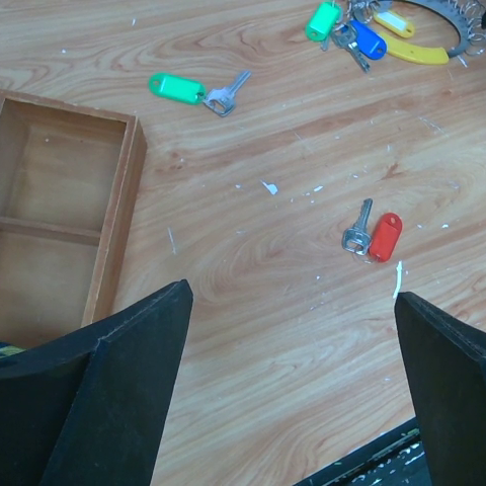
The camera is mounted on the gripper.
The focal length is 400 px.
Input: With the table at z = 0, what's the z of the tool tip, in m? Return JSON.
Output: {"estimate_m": 0.176}
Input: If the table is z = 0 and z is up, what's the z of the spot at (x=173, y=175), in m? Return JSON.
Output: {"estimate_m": 0.000}
